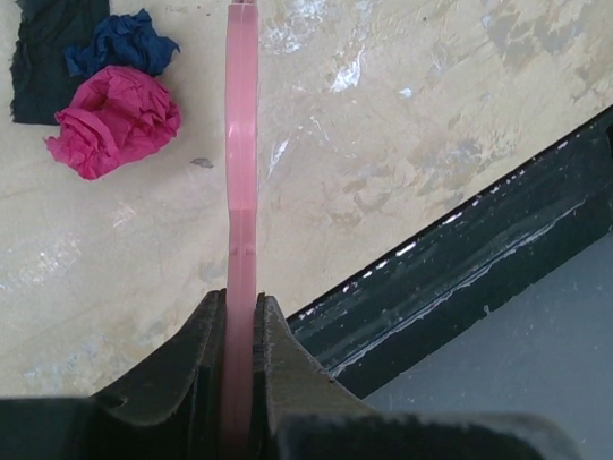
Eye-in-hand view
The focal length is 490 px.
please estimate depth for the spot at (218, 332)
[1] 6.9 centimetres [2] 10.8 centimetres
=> [2]
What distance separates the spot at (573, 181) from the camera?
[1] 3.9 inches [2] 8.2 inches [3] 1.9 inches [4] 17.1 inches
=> [4]
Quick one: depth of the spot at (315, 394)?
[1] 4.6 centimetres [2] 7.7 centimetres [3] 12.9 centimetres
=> [2]
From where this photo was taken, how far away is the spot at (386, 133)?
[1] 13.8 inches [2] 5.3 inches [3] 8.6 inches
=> [1]
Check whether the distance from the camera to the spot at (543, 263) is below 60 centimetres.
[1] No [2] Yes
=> [2]
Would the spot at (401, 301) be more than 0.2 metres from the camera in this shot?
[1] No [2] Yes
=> [2]
